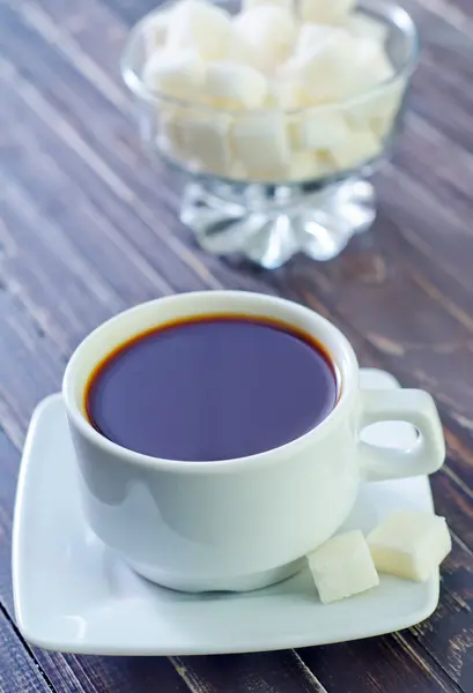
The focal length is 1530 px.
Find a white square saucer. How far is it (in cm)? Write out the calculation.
Location: (162, 616)
Edges: (13, 560), (436, 588)
Apparent size = sqrt((436 - 13)^2 + (588 - 560)^2) = 424 px
Actual size ≈ 11.8 cm
Depth = focal length * actual size / apparent size = 1530 * 11.8 / 424 = 42.6 cm
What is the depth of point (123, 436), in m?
0.42
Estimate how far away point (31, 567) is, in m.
0.44
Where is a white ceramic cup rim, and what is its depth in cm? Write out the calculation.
Location: (245, 305)
Edges: (63, 397), (356, 363)
Apparent size = sqrt((356 - 63)^2 + (397 - 363)^2) = 295 px
Actual size ≈ 8.1 cm
Depth = focal length * actual size / apparent size = 1530 * 8.1 / 295 = 42.0 cm
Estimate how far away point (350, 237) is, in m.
0.61
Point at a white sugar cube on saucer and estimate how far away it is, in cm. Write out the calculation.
Location: (409, 544)
Edges: (370, 550), (450, 538)
Apparent size = sqrt((450 - 370)^2 + (550 - 538)^2) = 81 px
Actual size ≈ 2.3 cm
Depth = focal length * actual size / apparent size = 1530 * 2.3 / 81 = 43.4 cm
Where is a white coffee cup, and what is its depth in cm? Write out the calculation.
Location: (239, 492)
Edges: (83, 489), (441, 433)
Apparent size = sqrt((441 - 83)^2 + (489 - 433)^2) = 362 px
Actual size ≈ 9.8 cm
Depth = focal length * actual size / apparent size = 1530 * 9.8 / 362 = 41.4 cm
